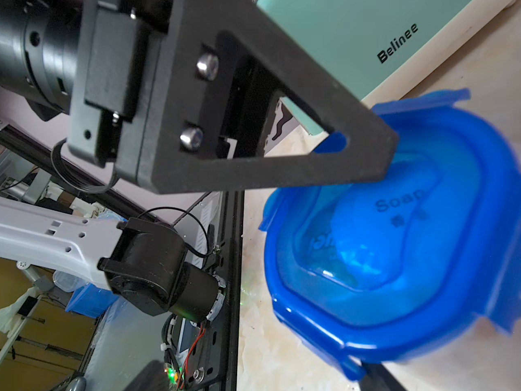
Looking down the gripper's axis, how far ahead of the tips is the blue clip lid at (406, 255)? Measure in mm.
10 millimetres.
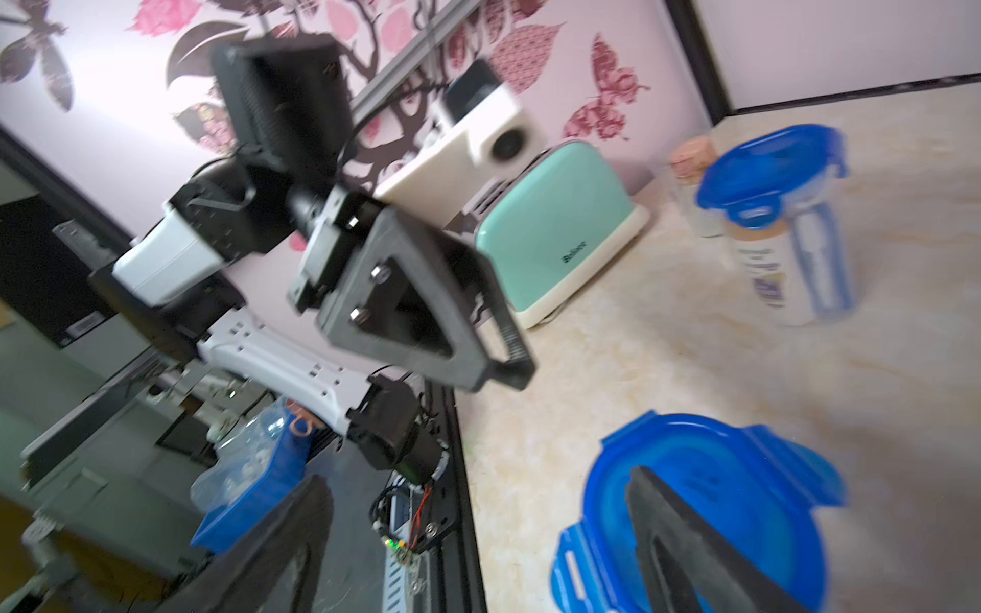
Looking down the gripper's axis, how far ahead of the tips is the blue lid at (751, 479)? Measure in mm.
32 millimetres.
